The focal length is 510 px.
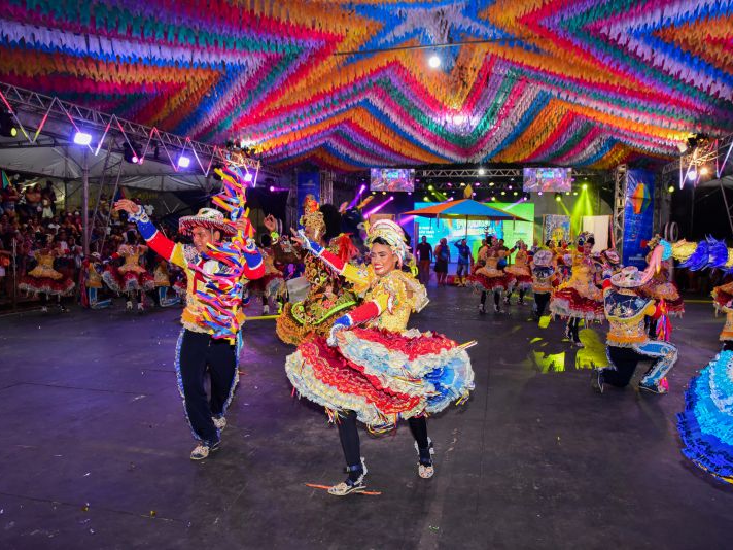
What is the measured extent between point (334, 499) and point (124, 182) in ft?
63.0

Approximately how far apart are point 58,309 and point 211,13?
25.7 feet

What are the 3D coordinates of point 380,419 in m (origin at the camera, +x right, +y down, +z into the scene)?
(0.09, 0.89, 3.14)

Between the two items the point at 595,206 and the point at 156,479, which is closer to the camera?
the point at 156,479

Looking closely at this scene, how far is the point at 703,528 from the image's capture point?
2.95m

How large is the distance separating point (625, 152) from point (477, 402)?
14.3 metres

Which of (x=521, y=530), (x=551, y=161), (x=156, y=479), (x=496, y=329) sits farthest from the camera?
(x=551, y=161)

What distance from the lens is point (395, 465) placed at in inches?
148

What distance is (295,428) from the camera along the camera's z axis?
14.7 ft

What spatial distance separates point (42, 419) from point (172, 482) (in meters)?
1.96

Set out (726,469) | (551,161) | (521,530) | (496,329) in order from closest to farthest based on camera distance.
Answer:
(726,469)
(521,530)
(496,329)
(551,161)

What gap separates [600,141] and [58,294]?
15390 millimetres

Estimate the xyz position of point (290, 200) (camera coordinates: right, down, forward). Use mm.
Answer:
(-3097, -3060, 20814)

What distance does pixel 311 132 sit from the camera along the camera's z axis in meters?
15.0

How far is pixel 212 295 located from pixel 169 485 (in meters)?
1.34

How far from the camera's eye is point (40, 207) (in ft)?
53.1

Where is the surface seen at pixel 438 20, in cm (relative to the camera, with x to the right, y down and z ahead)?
(118, -419, 833)

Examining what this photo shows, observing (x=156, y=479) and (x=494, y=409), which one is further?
(x=494, y=409)

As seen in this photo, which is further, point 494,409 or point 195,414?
point 494,409

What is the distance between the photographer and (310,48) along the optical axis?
29.6 feet

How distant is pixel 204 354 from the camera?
3845mm

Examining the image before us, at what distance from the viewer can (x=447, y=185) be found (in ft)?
74.2

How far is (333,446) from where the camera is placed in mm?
4109
